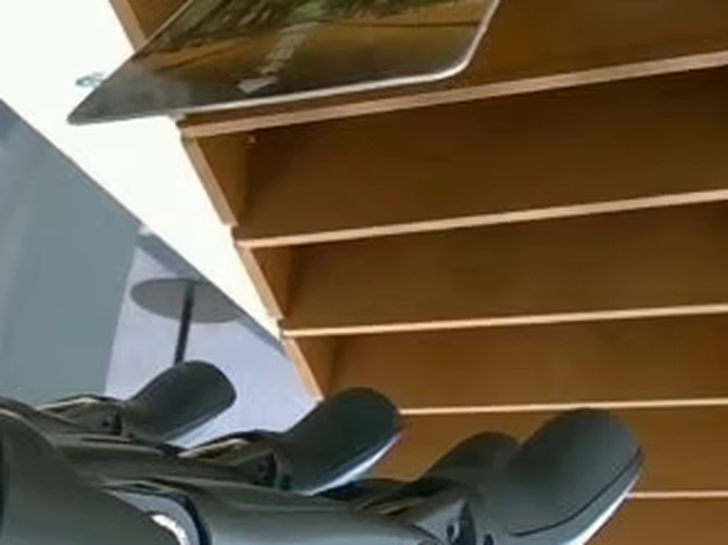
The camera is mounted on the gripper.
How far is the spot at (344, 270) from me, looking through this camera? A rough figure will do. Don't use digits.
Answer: two hundred forty-four millimetres
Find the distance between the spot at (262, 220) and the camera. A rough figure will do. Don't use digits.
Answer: two hundred twenty-four millimetres
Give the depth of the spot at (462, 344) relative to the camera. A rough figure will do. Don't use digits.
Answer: two hundred sixty-one millimetres
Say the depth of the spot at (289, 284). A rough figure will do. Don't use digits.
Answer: two hundred forty-five millimetres
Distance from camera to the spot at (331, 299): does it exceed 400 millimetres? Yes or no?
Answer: no
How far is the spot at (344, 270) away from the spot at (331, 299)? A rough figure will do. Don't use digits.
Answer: seven millimetres
